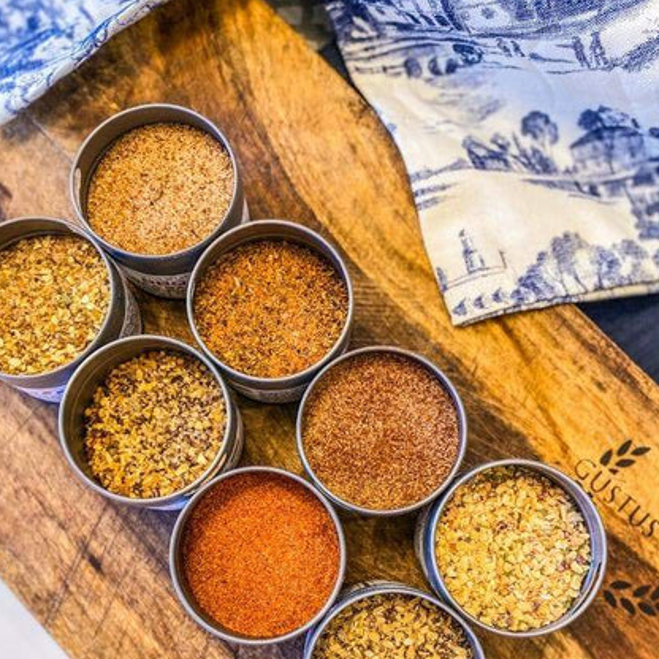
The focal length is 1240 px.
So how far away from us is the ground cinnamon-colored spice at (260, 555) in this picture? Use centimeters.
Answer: 45.1
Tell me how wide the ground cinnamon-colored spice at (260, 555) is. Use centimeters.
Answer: 6.1
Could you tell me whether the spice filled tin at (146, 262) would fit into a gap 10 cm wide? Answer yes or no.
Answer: yes
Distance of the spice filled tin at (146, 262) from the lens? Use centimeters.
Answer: 44.8
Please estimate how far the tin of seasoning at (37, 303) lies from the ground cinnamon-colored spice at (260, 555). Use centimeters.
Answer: 12.9
